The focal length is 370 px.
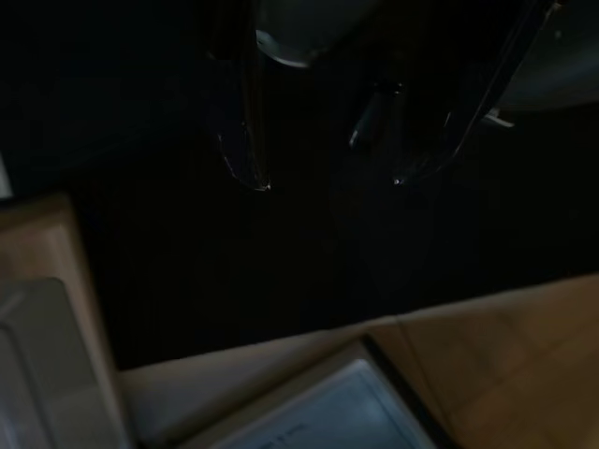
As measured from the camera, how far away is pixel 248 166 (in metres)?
0.091

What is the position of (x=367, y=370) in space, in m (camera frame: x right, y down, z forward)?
(0.119, 0.250, 0.659)

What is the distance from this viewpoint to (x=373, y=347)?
0.706m

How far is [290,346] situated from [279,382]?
78 millimetres

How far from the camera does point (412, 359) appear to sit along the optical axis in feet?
2.580

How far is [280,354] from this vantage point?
27.52 inches

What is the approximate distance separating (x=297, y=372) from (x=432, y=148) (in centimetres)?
69.6

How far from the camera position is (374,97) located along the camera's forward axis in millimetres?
636

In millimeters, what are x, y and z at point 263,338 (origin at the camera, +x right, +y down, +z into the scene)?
(-70, 199, 686)

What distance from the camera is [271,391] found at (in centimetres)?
70.8

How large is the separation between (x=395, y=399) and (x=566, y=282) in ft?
1.830

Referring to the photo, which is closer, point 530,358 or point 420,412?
point 420,412

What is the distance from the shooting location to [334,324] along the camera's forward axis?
71.0cm

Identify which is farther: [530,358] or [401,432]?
[530,358]

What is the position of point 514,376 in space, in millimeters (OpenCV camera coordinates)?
(513, 350, 880)

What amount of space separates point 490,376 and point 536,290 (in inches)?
9.00

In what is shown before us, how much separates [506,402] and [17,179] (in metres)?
1.108

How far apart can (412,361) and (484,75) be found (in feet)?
2.654

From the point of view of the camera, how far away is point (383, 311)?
732 millimetres

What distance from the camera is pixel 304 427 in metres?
0.625
